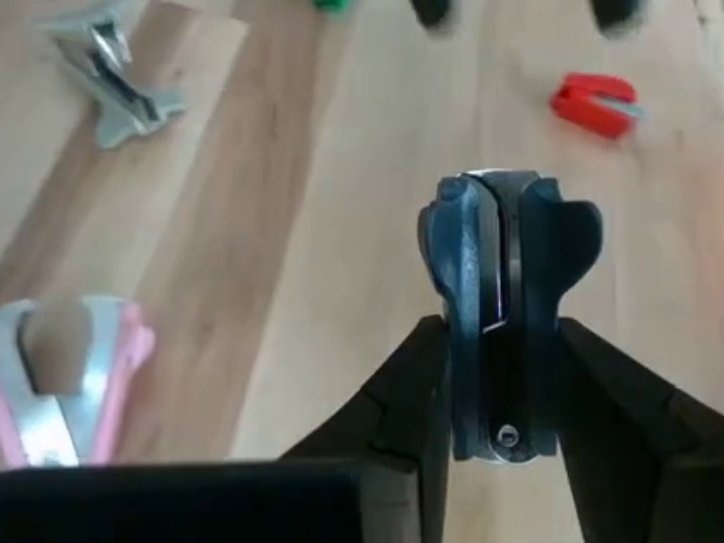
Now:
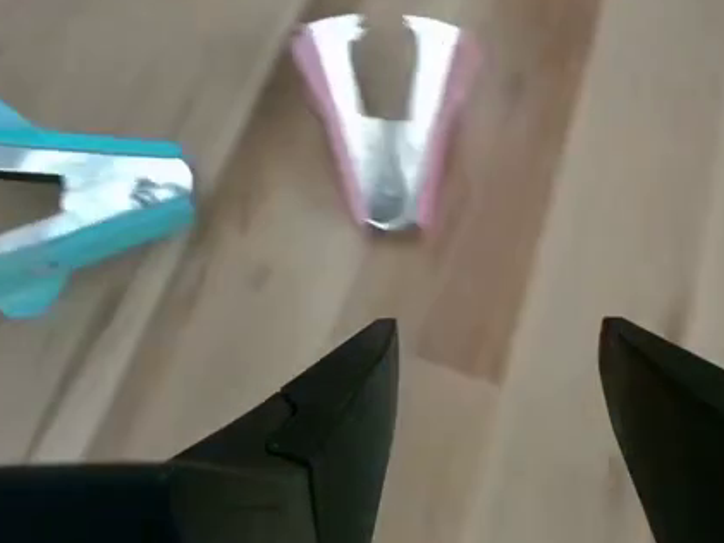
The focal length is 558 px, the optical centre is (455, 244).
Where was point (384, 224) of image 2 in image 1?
hidden
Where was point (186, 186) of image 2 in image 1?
out of view
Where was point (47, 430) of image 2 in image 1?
out of view
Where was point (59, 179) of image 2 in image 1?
out of view
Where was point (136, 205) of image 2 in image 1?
out of view
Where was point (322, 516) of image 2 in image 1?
on the gripper
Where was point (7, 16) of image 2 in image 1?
out of view
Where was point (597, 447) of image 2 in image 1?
out of view
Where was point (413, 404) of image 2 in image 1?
out of view
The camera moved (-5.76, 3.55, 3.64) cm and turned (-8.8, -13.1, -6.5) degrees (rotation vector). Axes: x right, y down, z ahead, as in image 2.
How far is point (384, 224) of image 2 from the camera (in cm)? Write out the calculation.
In image 1: hidden, so can't triangulate
Estimated depth: about 14.6 cm
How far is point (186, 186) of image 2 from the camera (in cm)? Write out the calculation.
In image 1: out of view, so can't triangulate
Estimated depth: about 14.1 cm
